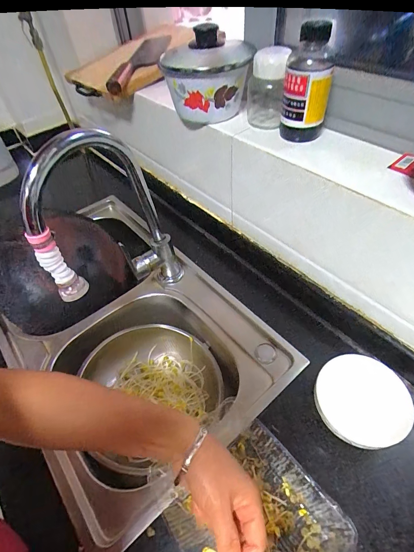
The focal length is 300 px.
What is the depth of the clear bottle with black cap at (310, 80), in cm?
43.3
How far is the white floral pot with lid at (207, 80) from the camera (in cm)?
52.4
